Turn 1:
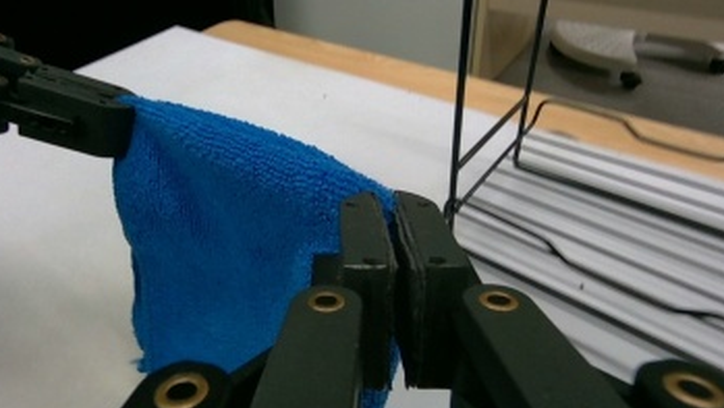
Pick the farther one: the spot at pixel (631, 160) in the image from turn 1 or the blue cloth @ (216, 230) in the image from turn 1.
the spot at pixel (631, 160) in the image from turn 1
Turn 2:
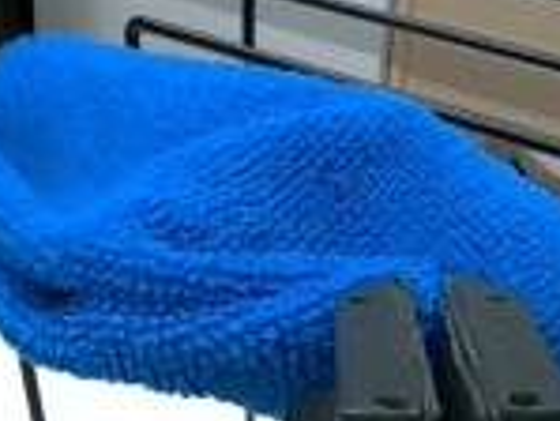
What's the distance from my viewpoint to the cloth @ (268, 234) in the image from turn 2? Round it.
roughly 13 cm
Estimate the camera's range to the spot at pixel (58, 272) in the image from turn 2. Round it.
roughly 14 cm
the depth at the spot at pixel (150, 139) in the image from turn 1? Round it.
roughly 17 cm
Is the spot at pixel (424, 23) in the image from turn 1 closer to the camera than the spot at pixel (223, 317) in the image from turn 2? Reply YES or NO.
NO
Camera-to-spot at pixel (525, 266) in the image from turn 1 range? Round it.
roughly 29 cm
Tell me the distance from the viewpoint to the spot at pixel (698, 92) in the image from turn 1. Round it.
roughly 157 cm
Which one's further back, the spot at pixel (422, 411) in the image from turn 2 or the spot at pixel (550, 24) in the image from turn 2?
the spot at pixel (550, 24) in the image from turn 2
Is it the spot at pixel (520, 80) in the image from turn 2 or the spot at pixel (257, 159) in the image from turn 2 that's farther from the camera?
the spot at pixel (520, 80) in the image from turn 2
